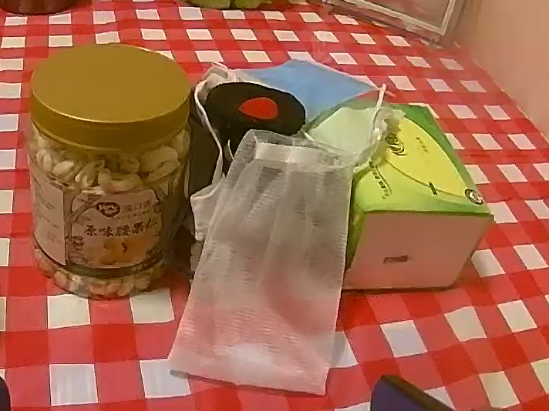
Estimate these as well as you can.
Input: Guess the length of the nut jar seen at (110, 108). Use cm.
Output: 16.1 cm
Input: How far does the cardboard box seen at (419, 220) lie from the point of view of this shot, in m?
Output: 0.344 m
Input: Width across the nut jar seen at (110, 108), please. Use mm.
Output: 90 mm
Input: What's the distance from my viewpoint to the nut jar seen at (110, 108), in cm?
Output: 29.7 cm
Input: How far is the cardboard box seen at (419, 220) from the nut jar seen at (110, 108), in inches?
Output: 7.9 in
